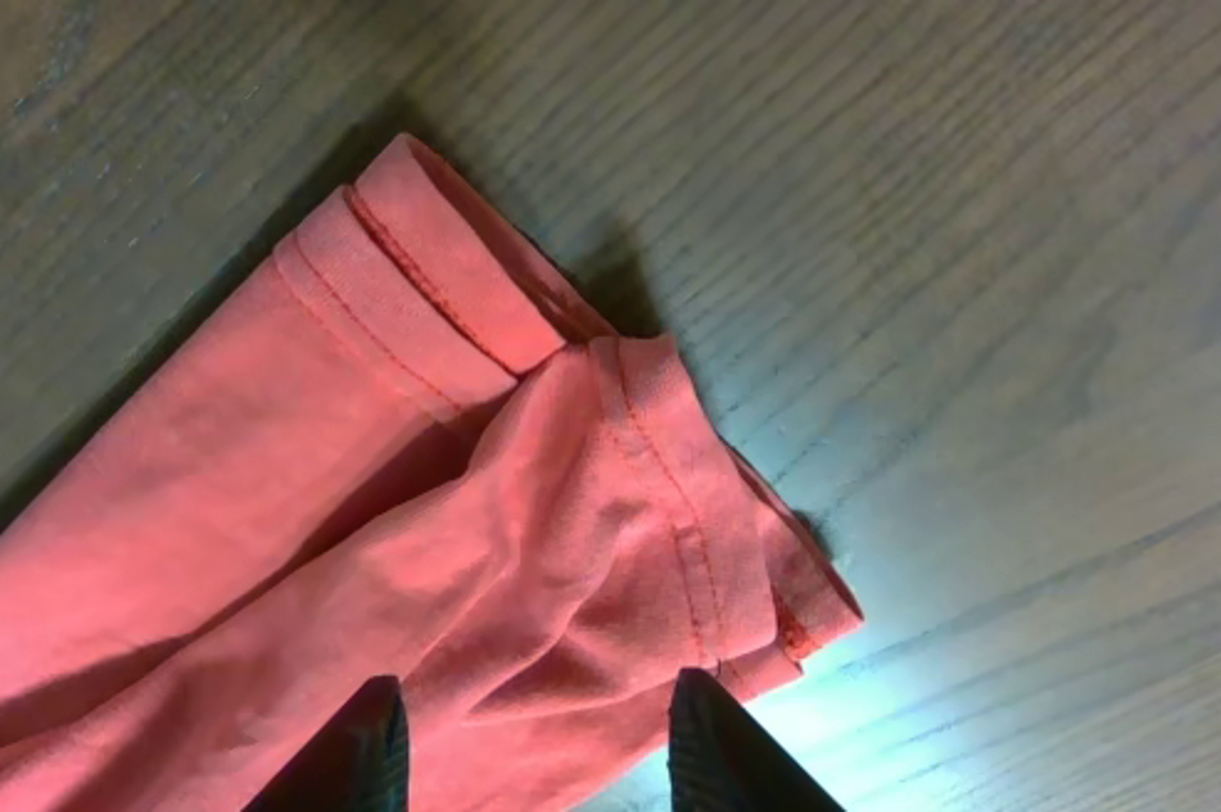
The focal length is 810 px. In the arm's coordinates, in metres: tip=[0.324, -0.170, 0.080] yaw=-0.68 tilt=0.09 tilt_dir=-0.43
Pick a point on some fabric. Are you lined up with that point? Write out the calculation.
Fabric: at (417, 486)
Going straight down, the gripper lands at: (502, 466)
Error right in the picture: about -0.018 m
Error up in the picture: about -0.011 m
Picture right, in the arm's axes = (cos(yaw), sin(yaw)) = (cos(-0.68), sin(-0.68)) = (0.778, -0.629)
Picture up, in the arm's axes = (-sin(yaw), cos(yaw)) = (0.629, 0.778)
Move = error right * picture right + error up * picture up = -0.018 * (0.778, -0.629) + (-0.011) * (0.629, 0.778) = (-0.021, 0.003) m
Target = tip + move = (0.324, -0.170) + (-0.021, 0.003) = (0.303, -0.167) m
Distance to move = sqrt((-0.021)^2 + 0.003^2) = 0.021 m
Lined up (within 0.02 m)? 0.021 >= 0.02, so no
